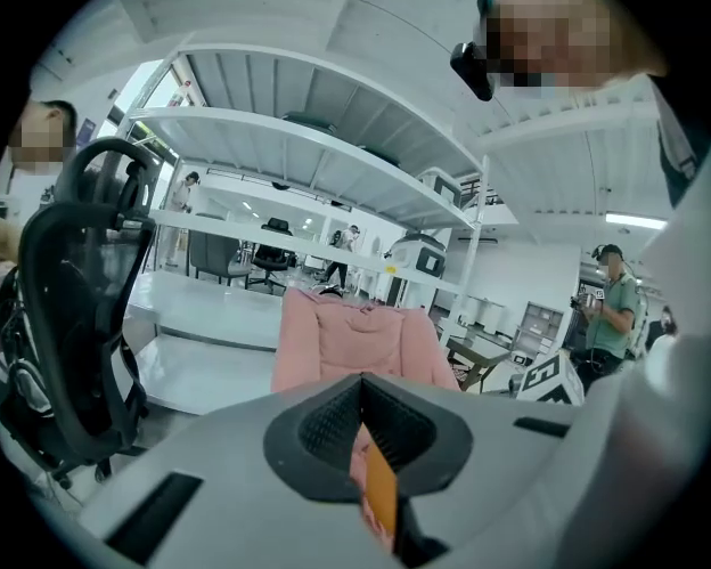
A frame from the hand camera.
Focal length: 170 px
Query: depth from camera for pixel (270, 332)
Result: ~69.6 centimetres
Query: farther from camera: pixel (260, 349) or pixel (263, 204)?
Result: pixel (263, 204)
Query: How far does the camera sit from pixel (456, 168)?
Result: ~95.2 centimetres
